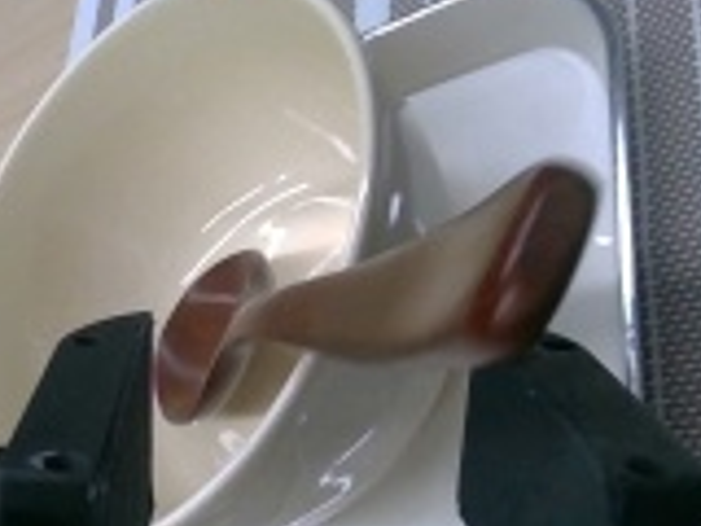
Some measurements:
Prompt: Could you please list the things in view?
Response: Bowl, spoon, white tray, woven mat, gripper fingers

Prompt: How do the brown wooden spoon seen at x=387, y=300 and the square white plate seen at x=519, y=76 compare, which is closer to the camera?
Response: brown wooden spoon

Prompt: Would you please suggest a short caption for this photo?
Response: Brown spoon resting in a cream bowl

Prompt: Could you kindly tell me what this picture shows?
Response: A brown spoon sits in a tilted cream bowl beside a white tray-like object, with two dark gripper fingers in the foreground.

